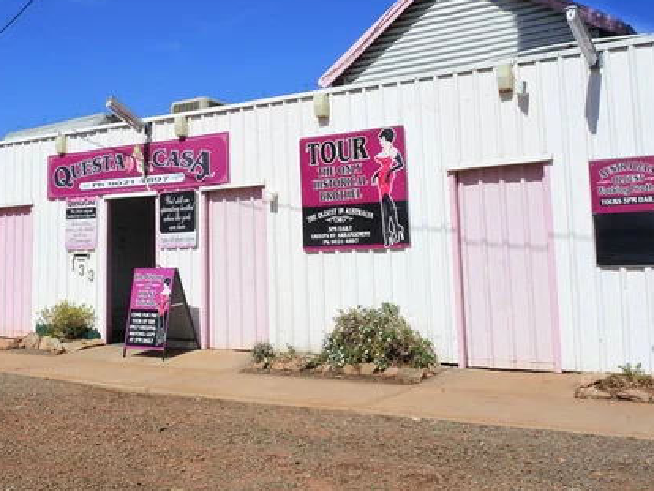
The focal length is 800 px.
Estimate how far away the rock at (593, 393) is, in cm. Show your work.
Edge pixels: (575, 395), (611, 395)
True size ≈ 37.1 cm
Size in pixels = 611 - 575 = 36 px
Distance from the camera = focal length · true size / size in pixels = 800 · 37.1 / 36 = 824.4 cm
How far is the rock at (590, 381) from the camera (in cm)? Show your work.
Edge pixels: (578, 382), (606, 377)
True size ≈ 30.2 cm
Size in pixels = √((606 - 578)² + (382 - 377)²) = 28 px
Distance from the camera = focal length · true size / size in pixels = 800 · 30.2 / 28 = 862.9 cm
